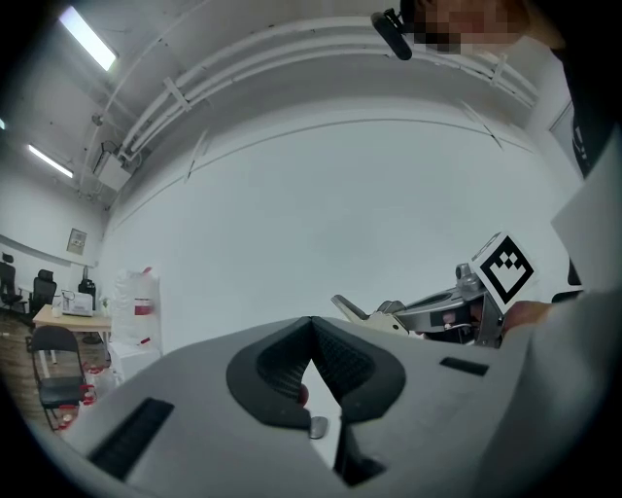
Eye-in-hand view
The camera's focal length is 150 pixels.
The straight-line distance between pixel <269, 198> and the clip at pixel <353, 309> is 595mm.
Out of the clip at pixel <353, 309> and pixel <403, 292>, closest to the camera is the clip at pixel <353, 309>.
The distance between the lens and pixel <435, 223> is 460mm.
The distance from the camera to pixel <247, 308> comes out to 537mm.
